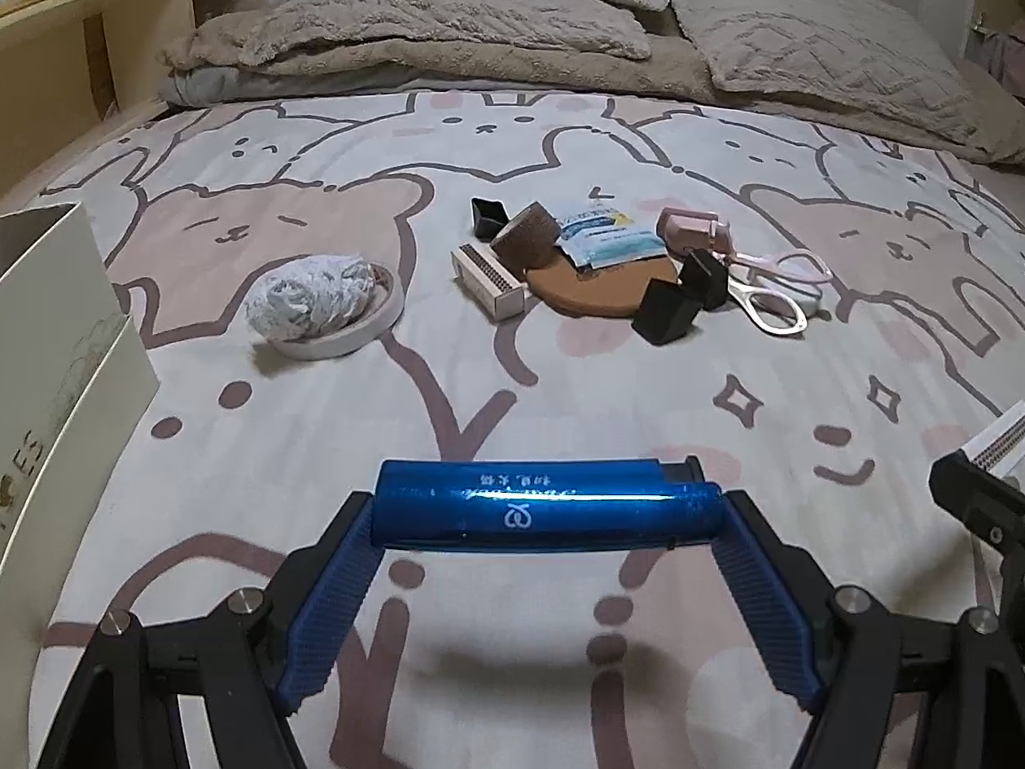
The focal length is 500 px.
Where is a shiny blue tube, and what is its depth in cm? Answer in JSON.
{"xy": [523, 507], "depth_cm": 10.5}
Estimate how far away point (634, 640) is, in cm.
15.2
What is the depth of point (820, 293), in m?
0.294
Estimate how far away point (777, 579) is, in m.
0.076
